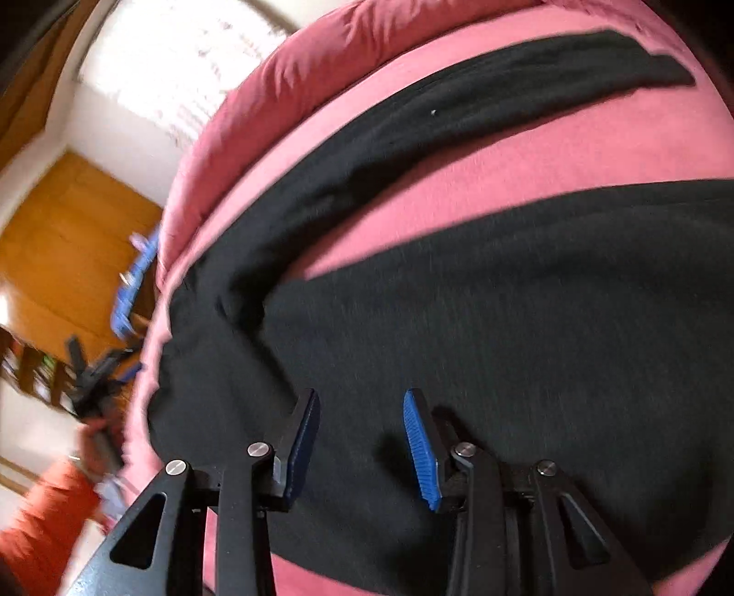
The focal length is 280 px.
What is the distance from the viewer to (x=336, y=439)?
0.498 ft

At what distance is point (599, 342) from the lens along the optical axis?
0.312 feet

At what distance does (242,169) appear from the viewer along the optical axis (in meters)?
0.640

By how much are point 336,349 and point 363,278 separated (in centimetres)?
5.0

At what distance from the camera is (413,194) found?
0.716 feet

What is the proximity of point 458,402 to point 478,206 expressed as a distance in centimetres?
13.2

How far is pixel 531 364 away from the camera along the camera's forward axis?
0.114m

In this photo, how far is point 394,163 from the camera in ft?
0.781

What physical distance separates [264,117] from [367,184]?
0.525 meters

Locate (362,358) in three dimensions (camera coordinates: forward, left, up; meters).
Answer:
(0.172, 0.000, -0.024)

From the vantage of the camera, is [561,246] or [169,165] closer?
[561,246]

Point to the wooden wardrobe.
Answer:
[69,239]

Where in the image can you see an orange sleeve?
[41,518]

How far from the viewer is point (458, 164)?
0.203 metres

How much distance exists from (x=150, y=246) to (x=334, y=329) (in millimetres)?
3207

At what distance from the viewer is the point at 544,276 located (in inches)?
4.86

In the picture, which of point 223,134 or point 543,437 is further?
point 223,134

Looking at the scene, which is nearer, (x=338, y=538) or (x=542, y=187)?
(x=338, y=538)

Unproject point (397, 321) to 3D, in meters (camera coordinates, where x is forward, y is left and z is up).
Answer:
(0.168, -0.021, -0.001)
